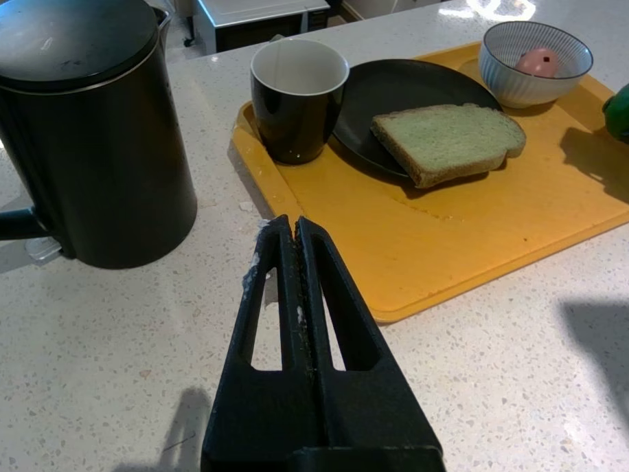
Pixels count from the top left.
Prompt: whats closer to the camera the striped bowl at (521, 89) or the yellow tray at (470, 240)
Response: The yellow tray

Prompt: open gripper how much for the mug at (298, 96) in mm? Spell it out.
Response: Eighty-four millimetres

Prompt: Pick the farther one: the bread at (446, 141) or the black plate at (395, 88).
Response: The black plate

